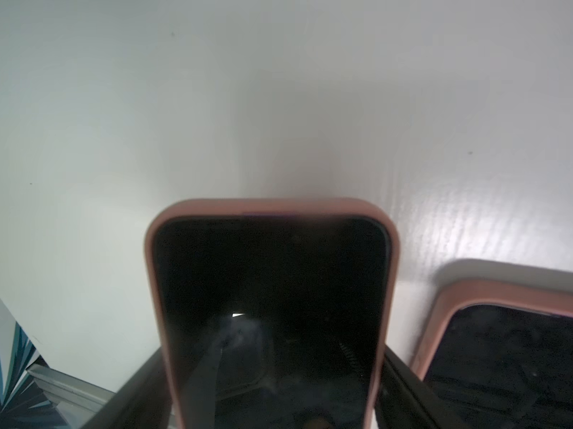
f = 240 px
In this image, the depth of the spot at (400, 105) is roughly 3 in.
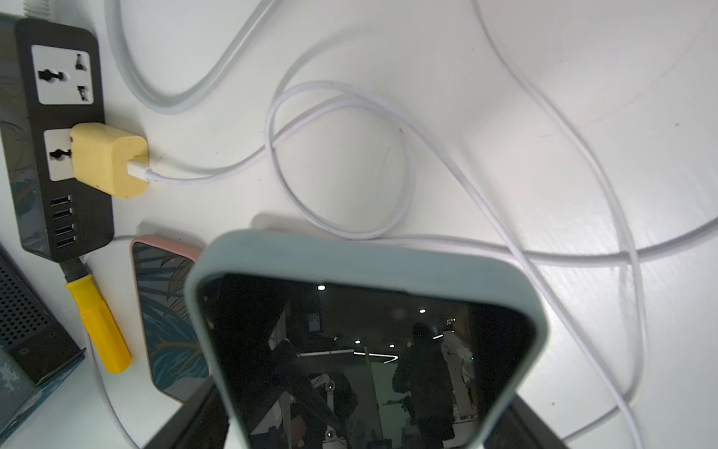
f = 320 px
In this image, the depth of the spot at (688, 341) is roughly 6 in.
